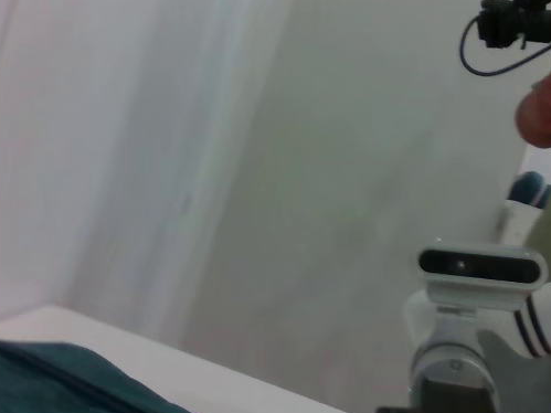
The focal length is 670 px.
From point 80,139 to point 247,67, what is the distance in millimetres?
632

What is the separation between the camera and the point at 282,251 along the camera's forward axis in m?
1.58

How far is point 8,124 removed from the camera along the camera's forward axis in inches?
25.39

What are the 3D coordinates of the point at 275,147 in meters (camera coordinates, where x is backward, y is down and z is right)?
(-1.566, -0.138, 0.000)

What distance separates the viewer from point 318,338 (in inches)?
62.52

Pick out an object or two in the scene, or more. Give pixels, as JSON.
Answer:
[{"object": "blue bag", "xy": [57, 405]}]

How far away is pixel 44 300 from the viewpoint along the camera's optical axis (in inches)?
33.54

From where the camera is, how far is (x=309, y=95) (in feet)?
5.11

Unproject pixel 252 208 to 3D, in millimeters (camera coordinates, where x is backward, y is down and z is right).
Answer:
(-1571, 4, -54)

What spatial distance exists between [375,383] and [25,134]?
1.15 meters

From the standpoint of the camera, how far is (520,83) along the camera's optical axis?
1553 mm

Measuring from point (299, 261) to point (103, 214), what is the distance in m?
0.72

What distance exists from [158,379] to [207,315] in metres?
0.81

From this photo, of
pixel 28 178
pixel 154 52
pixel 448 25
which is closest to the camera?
pixel 28 178

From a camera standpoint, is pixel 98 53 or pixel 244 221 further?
pixel 244 221

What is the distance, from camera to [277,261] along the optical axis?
157.8 cm

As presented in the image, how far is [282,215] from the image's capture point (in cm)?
157.3

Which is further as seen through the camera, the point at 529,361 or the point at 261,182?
the point at 261,182
